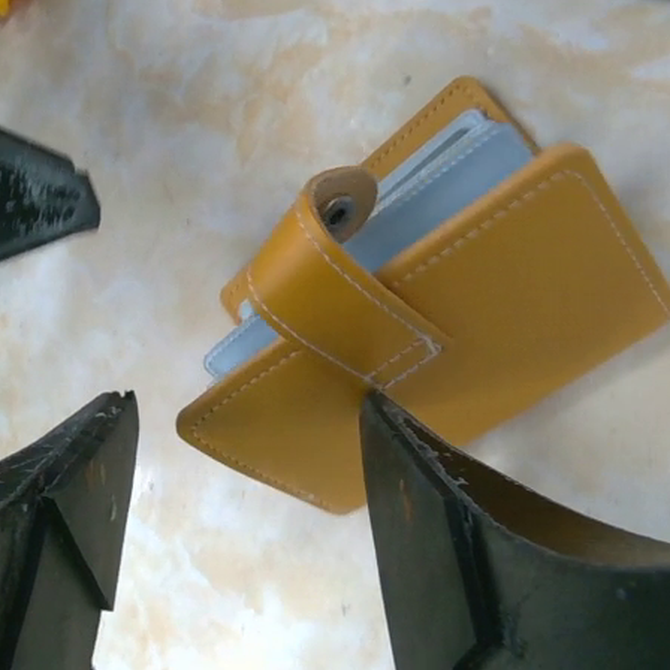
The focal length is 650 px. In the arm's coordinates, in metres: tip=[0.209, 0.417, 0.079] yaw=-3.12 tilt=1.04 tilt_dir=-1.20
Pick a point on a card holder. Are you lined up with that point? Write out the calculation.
Card holder: at (456, 299)
Spot straight below the gripper: (244, 407)
Offset right in the image ≈ 0.046 m
Offset up in the image ≈ 0.024 m
Image right, in the arm's axes = (cos(yaw), sin(yaw)) = (cos(-3.12), sin(-3.12)) = (-1.000, -0.022)
Image up, in the arm's axes = (-sin(yaw), cos(yaw)) = (0.022, -1.000)
Move = offset right · image right + offset up · image up = 0.046 · (-1.000, -0.022) + 0.024 · (0.022, -1.000) = (-0.045, -0.025) m
Target = tip + move = (0.209, 0.417) + (-0.045, -0.025) = (0.164, 0.392) m
Distance to move = √((-0.045)² + (-0.025)²) = 0.051 m
Lined up (within 0.02 m)? 0.051 ≥ 0.02, so no
